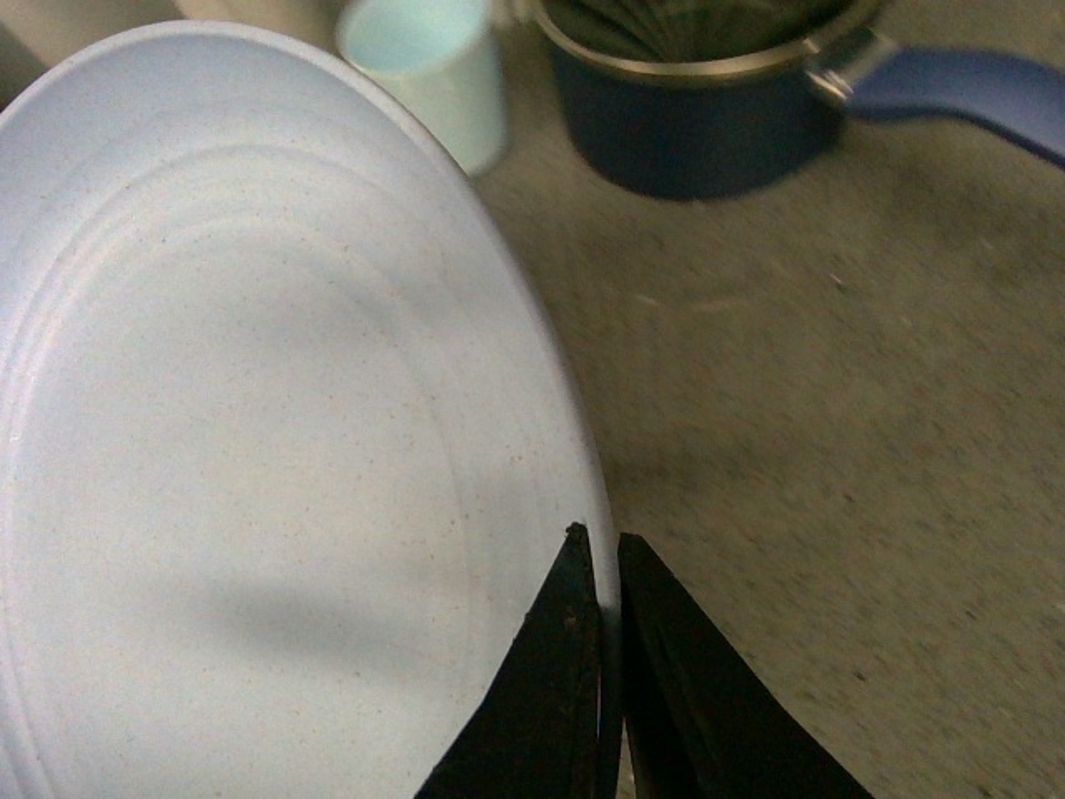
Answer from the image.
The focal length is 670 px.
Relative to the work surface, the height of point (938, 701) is 0 cm.
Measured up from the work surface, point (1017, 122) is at 9 cm.
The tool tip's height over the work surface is 18 cm.
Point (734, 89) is 7 cm above the work surface.
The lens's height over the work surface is 28 cm.
